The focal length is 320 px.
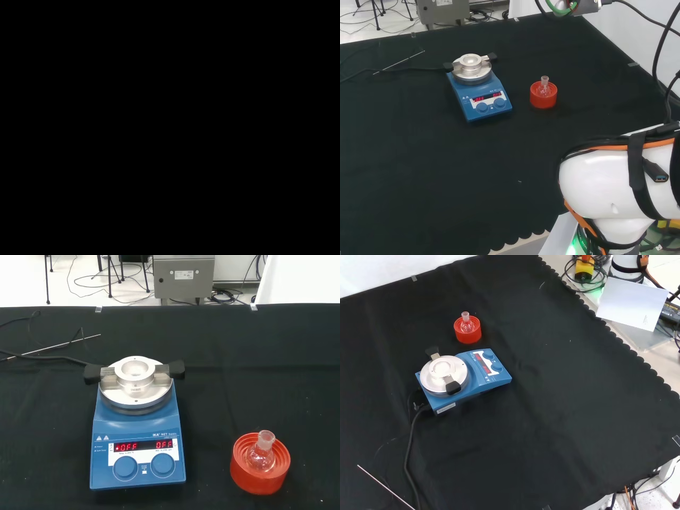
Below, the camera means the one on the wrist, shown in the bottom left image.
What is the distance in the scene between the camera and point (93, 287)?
2860 mm

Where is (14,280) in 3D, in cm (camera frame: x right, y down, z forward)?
(-139.4, -91.3, 290.3)

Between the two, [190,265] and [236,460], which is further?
[190,265]

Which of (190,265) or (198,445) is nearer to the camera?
(198,445)

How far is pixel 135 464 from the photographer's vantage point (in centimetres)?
55.3

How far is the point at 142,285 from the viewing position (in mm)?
2915

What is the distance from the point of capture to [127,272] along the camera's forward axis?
3138 millimetres

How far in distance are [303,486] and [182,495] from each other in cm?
20.9

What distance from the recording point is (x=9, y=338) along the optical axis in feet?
2.944

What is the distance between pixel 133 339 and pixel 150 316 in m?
0.137

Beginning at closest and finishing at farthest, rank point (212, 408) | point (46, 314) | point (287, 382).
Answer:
1. point (212, 408)
2. point (287, 382)
3. point (46, 314)

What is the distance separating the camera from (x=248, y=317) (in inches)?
39.74

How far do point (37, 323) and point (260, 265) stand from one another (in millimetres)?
2266

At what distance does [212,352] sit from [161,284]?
1754 mm

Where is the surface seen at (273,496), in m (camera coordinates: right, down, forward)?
(0.171, 0.190, 0.547)

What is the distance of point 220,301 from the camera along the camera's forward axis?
2723 mm

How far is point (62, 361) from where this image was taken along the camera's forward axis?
0.823 m

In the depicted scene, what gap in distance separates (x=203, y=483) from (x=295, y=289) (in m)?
1.446

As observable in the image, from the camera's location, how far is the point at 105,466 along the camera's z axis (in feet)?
1.805

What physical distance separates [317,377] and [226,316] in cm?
34.8

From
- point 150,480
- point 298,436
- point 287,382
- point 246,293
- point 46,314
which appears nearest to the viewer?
point 150,480

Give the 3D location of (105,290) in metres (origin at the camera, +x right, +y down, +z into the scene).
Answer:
(-0.564, -0.796, 2.811)

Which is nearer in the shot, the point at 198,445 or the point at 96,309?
the point at 198,445
